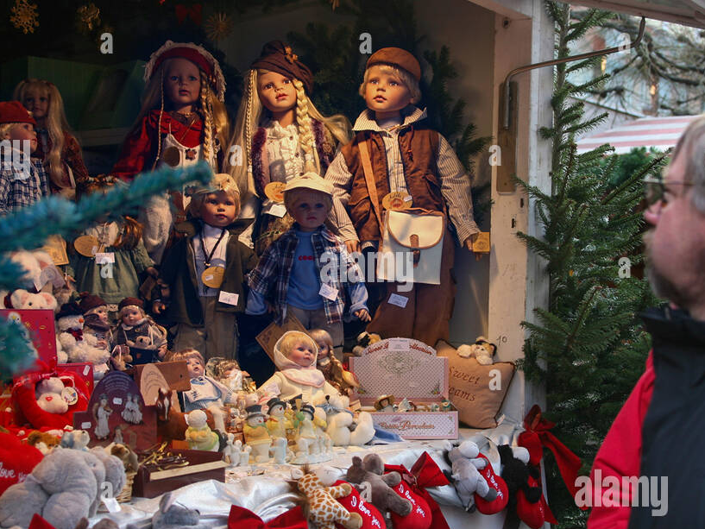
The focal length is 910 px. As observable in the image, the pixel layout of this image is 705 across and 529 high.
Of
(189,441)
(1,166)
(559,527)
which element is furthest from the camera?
(559,527)

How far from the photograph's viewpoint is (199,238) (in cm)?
461

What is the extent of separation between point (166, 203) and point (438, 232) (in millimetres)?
1460

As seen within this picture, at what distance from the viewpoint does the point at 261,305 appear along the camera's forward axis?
15.3 ft

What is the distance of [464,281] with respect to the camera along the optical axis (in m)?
5.20

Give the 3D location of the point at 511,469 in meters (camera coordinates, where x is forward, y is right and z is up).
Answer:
(4.17, 0.74, -0.95)

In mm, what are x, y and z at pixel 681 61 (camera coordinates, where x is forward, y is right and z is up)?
(15313, 5510, 3391)

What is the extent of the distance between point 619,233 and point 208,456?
2.59m

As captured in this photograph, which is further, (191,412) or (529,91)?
(529,91)

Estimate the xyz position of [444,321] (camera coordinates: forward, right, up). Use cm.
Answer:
(507, 52, -32)

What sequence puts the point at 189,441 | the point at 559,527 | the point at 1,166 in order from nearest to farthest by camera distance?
1. the point at 189,441
2. the point at 1,166
3. the point at 559,527

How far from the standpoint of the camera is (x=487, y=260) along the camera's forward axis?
5.17 meters

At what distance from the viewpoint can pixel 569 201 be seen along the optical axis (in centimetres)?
464

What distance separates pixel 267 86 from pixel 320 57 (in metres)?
0.54

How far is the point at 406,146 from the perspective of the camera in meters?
5.05

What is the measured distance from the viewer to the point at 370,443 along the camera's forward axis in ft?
13.5

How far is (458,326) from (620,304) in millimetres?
970

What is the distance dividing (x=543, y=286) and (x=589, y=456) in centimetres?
93

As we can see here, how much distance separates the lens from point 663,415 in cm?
157

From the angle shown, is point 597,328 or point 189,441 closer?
point 189,441

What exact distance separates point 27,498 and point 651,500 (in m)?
1.75

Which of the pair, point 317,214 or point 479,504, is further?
point 317,214

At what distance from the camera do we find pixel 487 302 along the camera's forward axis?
5129 millimetres
